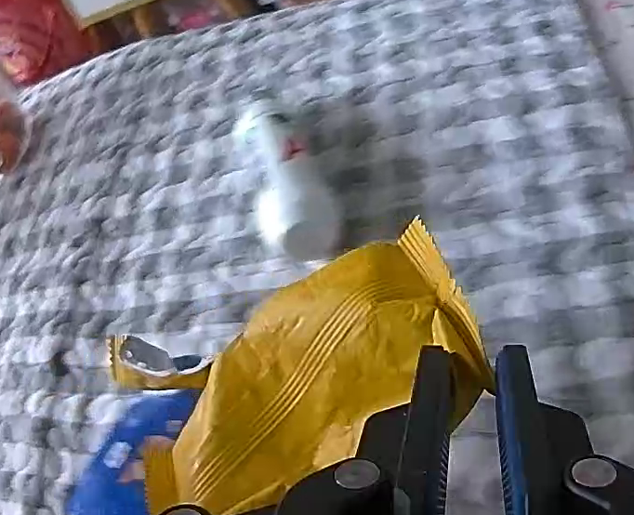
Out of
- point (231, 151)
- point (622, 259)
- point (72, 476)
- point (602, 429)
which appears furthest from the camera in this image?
point (231, 151)

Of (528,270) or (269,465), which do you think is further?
(528,270)

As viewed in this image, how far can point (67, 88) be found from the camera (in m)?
0.493

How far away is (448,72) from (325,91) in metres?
0.079

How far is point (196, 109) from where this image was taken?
0.396 metres

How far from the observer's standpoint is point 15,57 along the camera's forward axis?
972 millimetres

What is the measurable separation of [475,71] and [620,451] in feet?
0.751

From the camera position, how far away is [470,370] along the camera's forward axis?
12.4 cm

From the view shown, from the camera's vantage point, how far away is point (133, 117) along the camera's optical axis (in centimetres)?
41.8

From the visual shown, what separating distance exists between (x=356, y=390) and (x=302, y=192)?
14.5cm

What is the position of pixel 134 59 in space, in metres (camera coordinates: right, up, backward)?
(-0.170, 0.167, -0.471)

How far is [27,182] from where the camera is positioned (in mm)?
432

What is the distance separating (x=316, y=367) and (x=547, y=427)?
0.209 feet

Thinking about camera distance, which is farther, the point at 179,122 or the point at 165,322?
the point at 179,122

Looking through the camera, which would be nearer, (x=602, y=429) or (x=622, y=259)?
(x=602, y=429)

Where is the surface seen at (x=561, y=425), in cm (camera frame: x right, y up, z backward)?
(4.0, -2.9, -8.7)

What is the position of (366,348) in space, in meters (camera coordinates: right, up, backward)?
(0.011, -0.021, -0.134)

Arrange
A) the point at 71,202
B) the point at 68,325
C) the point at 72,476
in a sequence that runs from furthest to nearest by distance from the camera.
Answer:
the point at 71,202, the point at 68,325, the point at 72,476

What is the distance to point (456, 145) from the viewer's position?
29.0 centimetres

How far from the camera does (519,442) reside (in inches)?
3.22

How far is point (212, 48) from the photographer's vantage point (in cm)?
43.4

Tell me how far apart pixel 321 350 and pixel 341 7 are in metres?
0.341

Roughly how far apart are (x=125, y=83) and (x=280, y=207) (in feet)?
0.871
